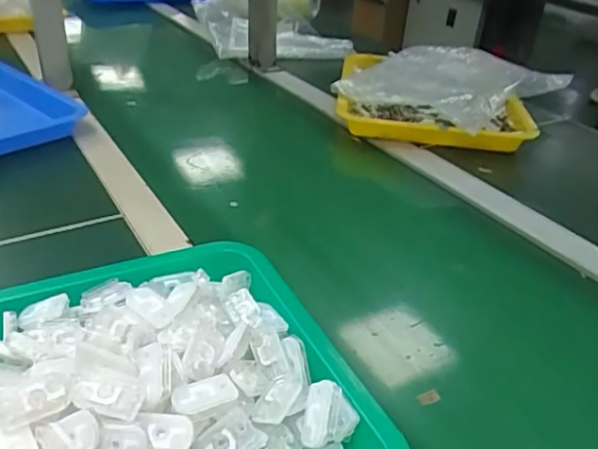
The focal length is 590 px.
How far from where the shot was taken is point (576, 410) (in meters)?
0.556

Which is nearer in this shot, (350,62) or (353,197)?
(353,197)

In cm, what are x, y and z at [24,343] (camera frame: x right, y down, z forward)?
(-17.4, 7.5, 37.0)

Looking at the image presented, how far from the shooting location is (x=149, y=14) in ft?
4.855

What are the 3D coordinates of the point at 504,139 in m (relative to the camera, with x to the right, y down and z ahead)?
(0.262, -0.109, 0.746)

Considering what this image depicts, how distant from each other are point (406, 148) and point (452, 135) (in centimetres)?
5.9

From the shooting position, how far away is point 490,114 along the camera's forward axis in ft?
2.459

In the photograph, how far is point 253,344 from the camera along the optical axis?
0.391 metres

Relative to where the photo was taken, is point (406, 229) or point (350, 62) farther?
point (350, 62)

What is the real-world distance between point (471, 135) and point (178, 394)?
1.716 ft

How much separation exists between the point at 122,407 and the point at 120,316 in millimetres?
87

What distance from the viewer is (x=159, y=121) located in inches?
39.74

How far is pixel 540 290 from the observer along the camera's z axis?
561mm

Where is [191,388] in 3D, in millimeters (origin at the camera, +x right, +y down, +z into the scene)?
(-63, 96, 342)

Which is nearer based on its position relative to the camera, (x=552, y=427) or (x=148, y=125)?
(x=552, y=427)

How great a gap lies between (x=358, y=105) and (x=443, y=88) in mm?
120

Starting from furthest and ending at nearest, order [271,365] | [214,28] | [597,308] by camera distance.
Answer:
[214,28]
[597,308]
[271,365]

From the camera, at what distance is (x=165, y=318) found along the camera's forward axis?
1.269 feet

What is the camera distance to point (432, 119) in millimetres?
792

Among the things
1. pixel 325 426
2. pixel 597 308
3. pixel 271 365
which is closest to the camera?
pixel 325 426

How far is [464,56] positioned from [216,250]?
619mm

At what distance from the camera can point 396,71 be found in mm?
866

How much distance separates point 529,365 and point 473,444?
96 millimetres
